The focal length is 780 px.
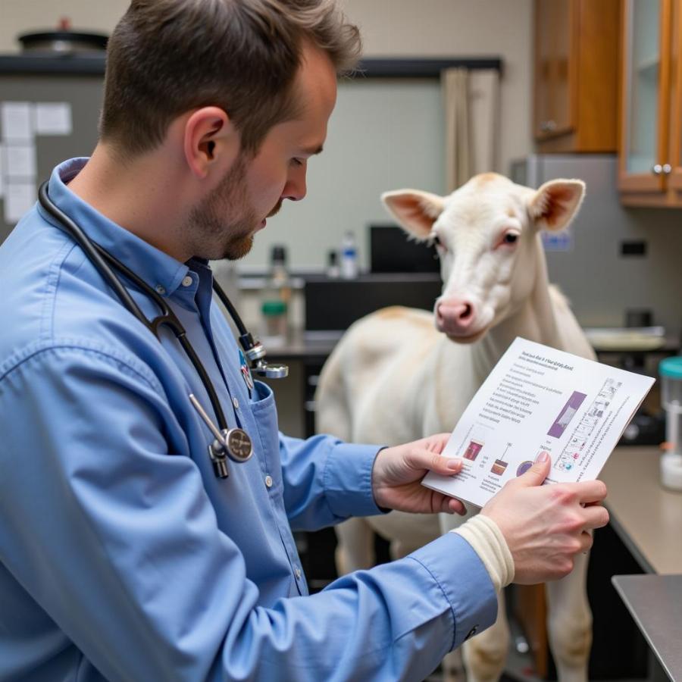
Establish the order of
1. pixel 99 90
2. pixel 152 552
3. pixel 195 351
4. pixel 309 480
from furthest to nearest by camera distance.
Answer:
1. pixel 99 90
2. pixel 309 480
3. pixel 195 351
4. pixel 152 552

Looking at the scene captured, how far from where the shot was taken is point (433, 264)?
10.3ft

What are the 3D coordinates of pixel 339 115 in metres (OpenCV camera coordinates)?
(-0.01, -1.06, 3.67)

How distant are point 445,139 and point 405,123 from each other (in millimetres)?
204

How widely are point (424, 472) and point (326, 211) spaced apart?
279cm

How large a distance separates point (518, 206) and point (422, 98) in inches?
93.8

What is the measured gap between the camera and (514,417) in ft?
3.40

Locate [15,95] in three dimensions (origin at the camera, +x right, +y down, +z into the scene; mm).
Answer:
(-1410, -1062, 3389)

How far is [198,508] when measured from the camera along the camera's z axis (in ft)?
2.32

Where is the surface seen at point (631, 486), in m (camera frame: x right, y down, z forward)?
(0.66, 0.33, 1.79)

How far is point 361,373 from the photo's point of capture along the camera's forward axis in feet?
7.11

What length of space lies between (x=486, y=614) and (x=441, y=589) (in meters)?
0.06

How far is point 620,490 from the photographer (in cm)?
176

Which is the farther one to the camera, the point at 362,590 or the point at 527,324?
the point at 527,324

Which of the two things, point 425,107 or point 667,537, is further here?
point 425,107

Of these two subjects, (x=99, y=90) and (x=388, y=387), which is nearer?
(x=388, y=387)

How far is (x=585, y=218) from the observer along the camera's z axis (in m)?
2.76

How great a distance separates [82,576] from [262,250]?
320 centimetres

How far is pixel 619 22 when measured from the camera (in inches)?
111

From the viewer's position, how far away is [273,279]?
3.24 meters

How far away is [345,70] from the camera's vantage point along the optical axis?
2.91ft

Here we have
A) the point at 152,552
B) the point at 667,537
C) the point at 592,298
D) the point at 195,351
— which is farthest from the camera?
the point at 592,298

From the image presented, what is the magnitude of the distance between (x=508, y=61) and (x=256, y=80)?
10.5 ft
